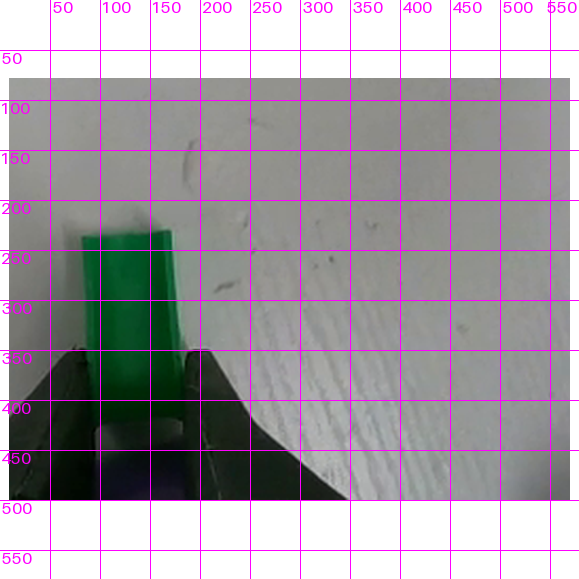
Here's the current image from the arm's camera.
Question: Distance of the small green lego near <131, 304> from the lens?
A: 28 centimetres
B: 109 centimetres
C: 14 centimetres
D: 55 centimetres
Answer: C

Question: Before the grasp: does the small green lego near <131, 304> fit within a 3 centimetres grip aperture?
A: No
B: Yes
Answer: B

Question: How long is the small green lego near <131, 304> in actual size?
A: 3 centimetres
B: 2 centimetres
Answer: A

